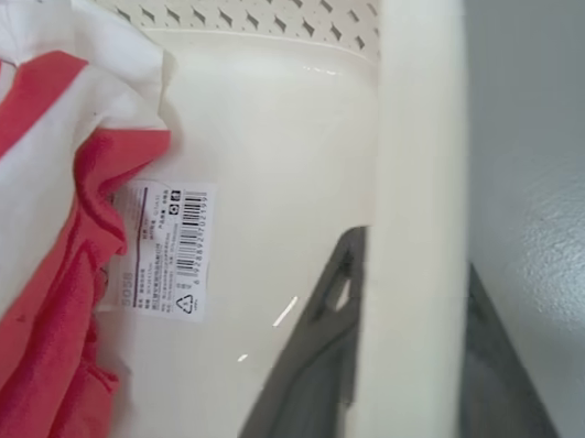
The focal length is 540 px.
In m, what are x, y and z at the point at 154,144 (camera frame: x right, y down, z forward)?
(-0.054, -0.030, 0.226)

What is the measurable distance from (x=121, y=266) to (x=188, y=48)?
99 millimetres

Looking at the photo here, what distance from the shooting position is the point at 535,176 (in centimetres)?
21.7

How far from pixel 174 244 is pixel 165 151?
0.135 feet

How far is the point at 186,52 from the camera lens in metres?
0.238

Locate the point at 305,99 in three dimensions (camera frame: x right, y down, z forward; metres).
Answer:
(0.006, -0.051, 0.229)

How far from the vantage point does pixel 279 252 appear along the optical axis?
0.765 feet

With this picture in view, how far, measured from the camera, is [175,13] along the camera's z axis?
22.1 cm

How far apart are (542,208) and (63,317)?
0.193 m

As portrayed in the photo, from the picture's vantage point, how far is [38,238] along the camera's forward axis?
190 mm

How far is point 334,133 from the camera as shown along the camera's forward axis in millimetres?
224

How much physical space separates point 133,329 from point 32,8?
133mm

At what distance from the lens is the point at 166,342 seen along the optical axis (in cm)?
24.5

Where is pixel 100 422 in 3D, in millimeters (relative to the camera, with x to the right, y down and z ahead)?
(-77, 83, 236)

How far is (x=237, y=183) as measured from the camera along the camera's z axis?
0.780 feet

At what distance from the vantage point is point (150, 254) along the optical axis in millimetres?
246

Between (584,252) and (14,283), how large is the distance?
21.1 centimetres

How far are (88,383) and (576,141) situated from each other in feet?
0.735
